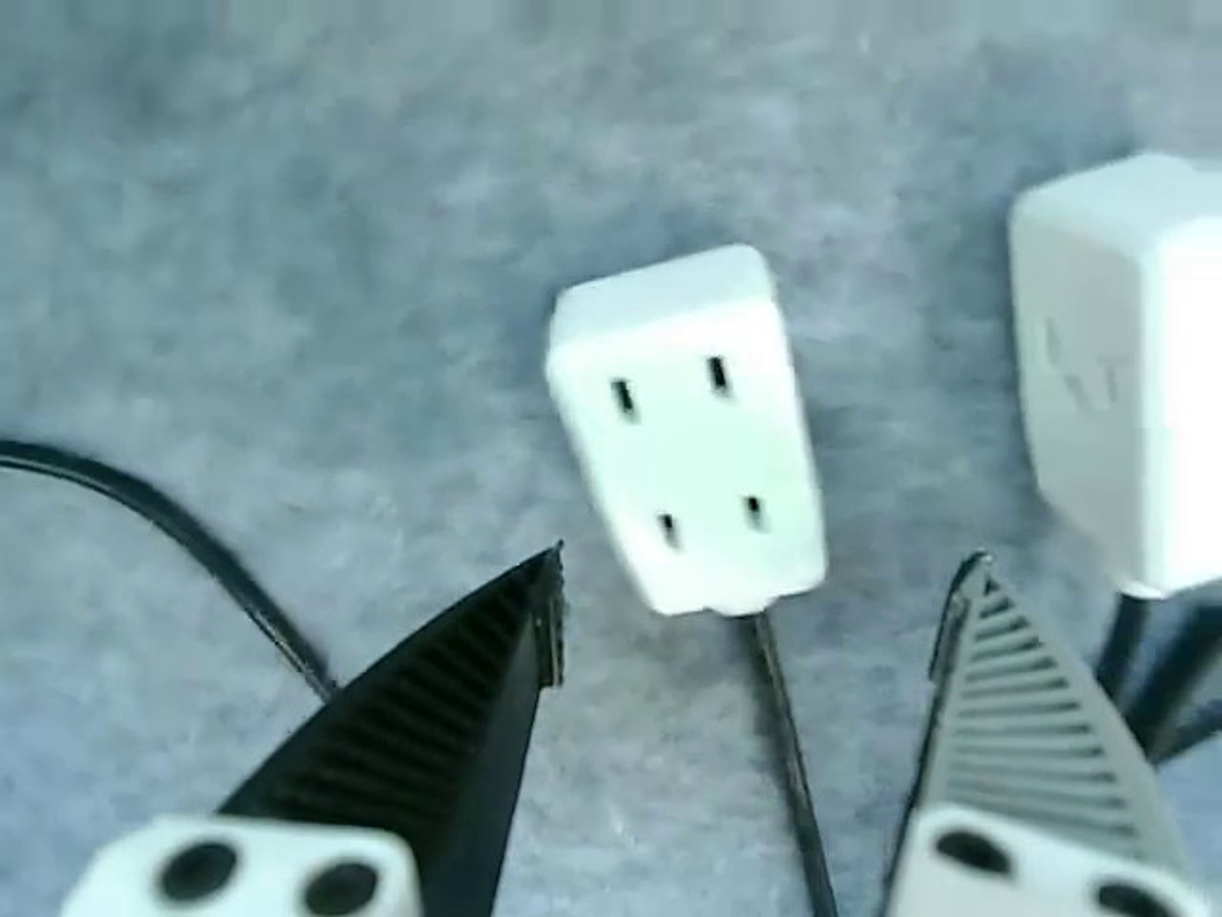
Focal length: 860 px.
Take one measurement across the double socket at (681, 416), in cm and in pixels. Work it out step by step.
Actual span ≈ 5.4 cm
Opposite edges: (644, 268), (731, 614)
Span in pixels = √((731 - 644)² + (614 - 268)²) = 357 px
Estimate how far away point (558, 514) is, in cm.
13.9
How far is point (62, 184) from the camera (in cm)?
11.7
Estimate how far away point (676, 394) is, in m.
0.11
